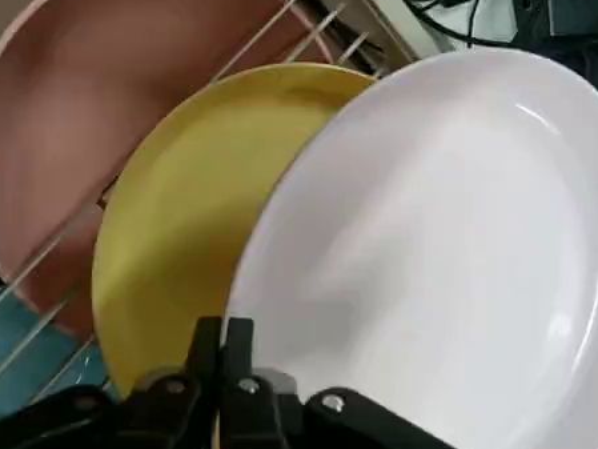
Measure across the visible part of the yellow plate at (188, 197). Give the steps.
Actual size ≈ 13.6 cm
Edges: (103, 349), (287, 64)
Size in the image = √((287 - 103)² + (349 - 64)²) = 339 px
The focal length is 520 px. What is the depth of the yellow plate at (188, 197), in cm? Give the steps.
Distance = focal length · actual size / size in the image = 520 · 13.6 / 339 = 20.9 cm
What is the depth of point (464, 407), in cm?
20.0
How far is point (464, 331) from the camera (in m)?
0.197
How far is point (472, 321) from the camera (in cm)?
19.8
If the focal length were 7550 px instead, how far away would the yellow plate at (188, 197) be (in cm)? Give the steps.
Distance = focal length · actual size / size in the image = 7550 · 13.6 / 339 = 302.9 cm
